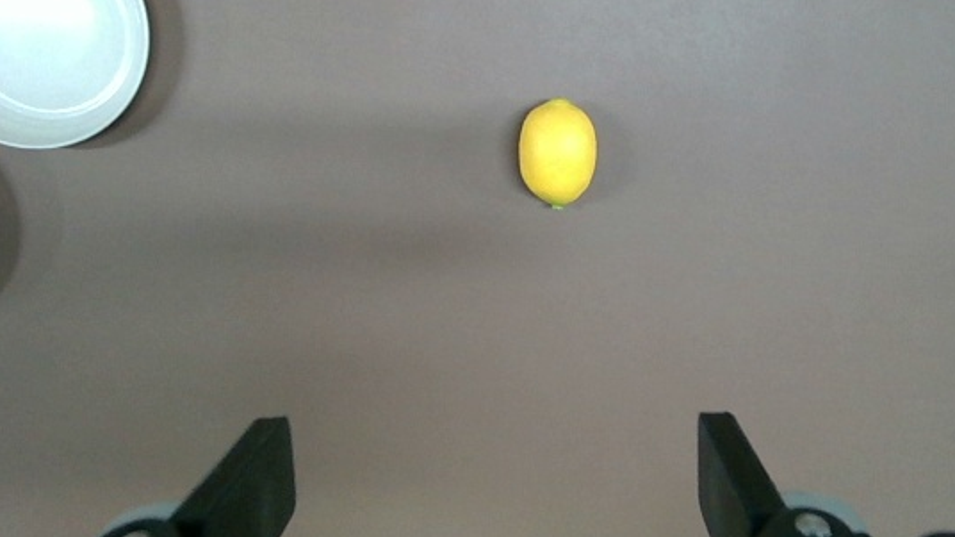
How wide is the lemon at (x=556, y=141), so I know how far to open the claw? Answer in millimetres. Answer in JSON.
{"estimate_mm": 59}

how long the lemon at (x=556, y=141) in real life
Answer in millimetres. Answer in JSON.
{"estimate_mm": 85}

